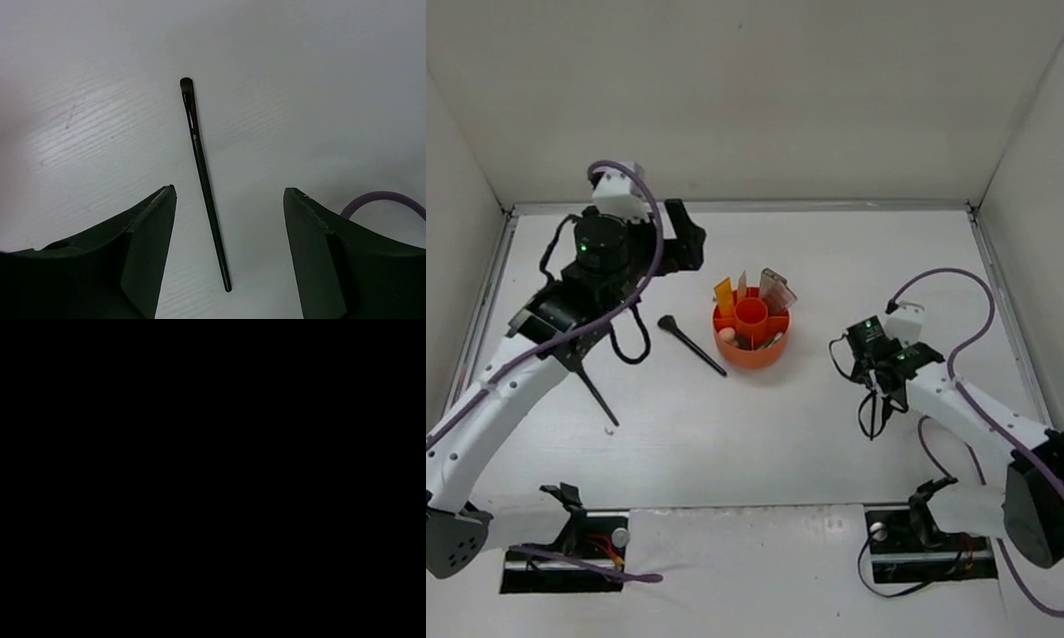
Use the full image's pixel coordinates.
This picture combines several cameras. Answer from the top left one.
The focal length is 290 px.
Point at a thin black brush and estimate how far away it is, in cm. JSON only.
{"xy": [203, 184], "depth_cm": 23.2}
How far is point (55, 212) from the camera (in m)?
0.229
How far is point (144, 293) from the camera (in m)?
0.100
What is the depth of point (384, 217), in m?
0.242
